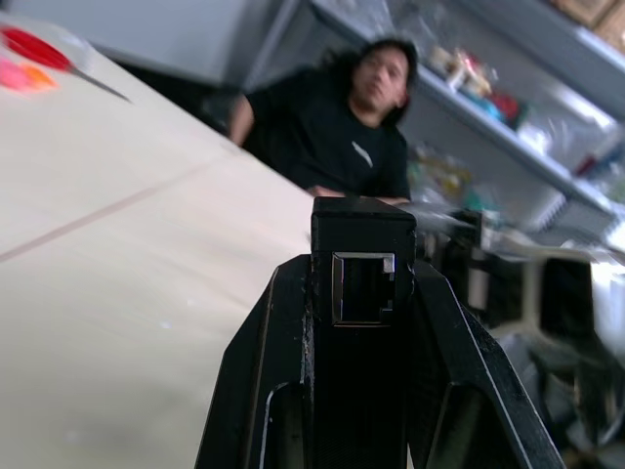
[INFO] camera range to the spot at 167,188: 16.3 in
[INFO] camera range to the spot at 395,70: 41.0 in
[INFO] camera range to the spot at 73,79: 19.8 in
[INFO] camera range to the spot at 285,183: 25.9 in
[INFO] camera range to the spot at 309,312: 3.1 in
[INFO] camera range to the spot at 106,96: 20.6 in
